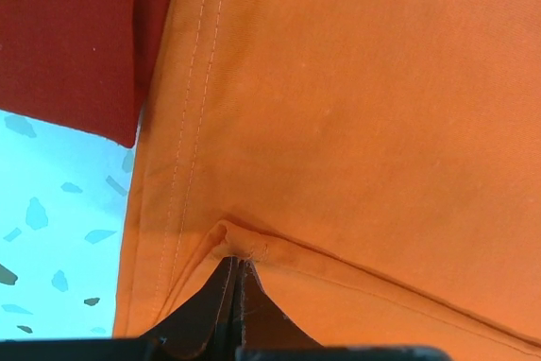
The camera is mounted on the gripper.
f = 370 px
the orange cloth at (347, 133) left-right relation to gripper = Right
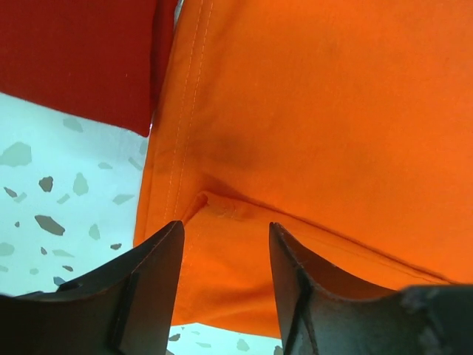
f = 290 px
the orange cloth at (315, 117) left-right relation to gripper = Right
